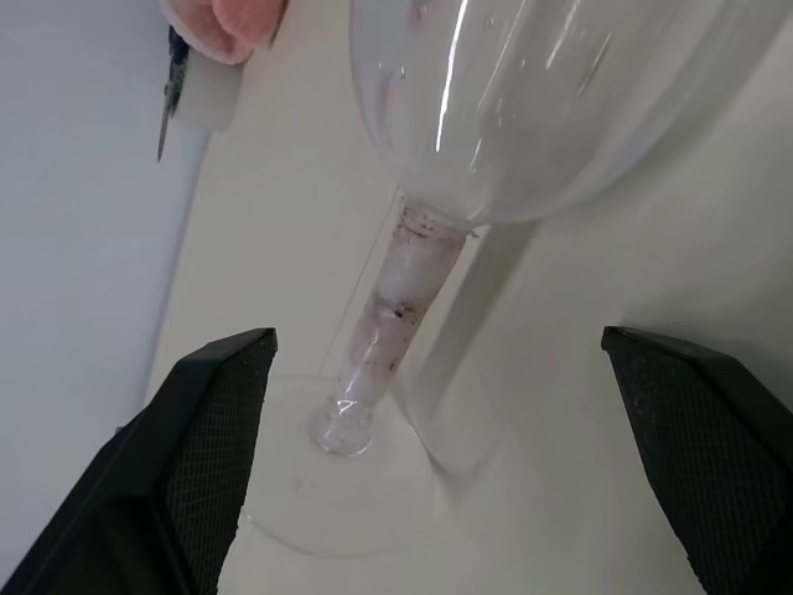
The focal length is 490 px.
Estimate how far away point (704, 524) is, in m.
0.072
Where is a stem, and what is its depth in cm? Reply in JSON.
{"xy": [425, 247], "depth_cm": 10.7}
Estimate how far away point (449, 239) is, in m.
0.106
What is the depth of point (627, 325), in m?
0.103
